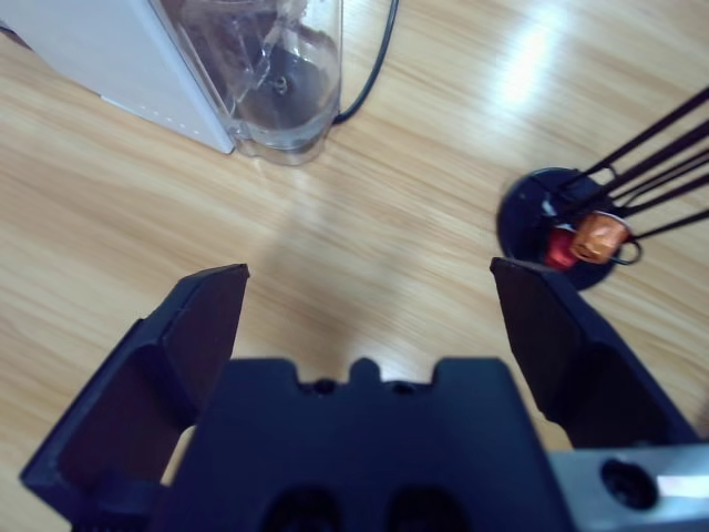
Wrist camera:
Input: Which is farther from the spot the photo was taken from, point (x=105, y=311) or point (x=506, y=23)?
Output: Point (x=506, y=23)
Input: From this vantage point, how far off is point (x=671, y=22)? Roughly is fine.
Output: 33 centimeters
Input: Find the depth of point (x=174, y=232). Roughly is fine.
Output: 27 centimeters
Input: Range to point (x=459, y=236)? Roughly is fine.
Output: 28 centimeters
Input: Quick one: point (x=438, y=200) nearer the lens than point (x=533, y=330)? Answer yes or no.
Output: No
